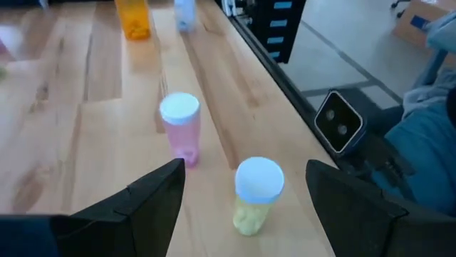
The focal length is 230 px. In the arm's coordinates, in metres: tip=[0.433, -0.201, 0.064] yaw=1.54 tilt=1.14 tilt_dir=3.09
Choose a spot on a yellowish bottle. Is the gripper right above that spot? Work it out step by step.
Yellowish bottle: pixel (256, 196)
Going straight down, the gripper lands at: (247, 189)
Offset right in the picture ≈ 0.005 m
Offset up in the picture ≈ -0.005 m
Picture right, in the arm's axes = (cos(yaw), sin(yaw)) = (cos(1.54), sin(1.54)) = (0.031, 1.000)
Picture up, in the arm's axes = (-sin(yaw), cos(yaw)) = (-1.000, 0.031)
Move = offset right × picture right + offset up × picture up = 0.005 × (0.031, 1.000) + (-0.005) × (-1.000, 0.031) = (0.005, 0.005) m
Goal = tip + move = (0.433, -0.201) + (0.005, 0.005) = (0.438, -0.196) m
Length of the move = √(0.005² + 0.005²) = 0.007 m
Lined up (within 0.02 m)? 0.007 < 0.02, so yes
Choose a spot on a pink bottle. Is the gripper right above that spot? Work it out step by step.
Pink bottle: pixel (179, 128)
Going straight down, the gripper lands at: (247, 189)
Offset right in the picture ≈ -0.044 m
Offset up in the picture ≈ 0.049 m
Picture right, in the arm's axes = (cos(yaw), sin(yaw)) = (cos(1.54), sin(1.54)) = (0.031, 1.000)
Picture up, in the arm's axes = (-sin(yaw), cos(yaw)) = (-1.000, 0.031)
Move = offset right × picture right + offset up × picture up = -0.044 × (0.031, 1.000) + 0.049 × (-1.000, 0.031) = (-0.050, -0.042) m
Goal = tip + move = (0.433, -0.201) + (-0.050, -0.042) = (0.383, -0.243) m
Length of the move = √((-0.050)² + (-0.042)²) = 0.065 m
Lined up (within 0.02 m)? 0.065 ≥ 0.02, so no
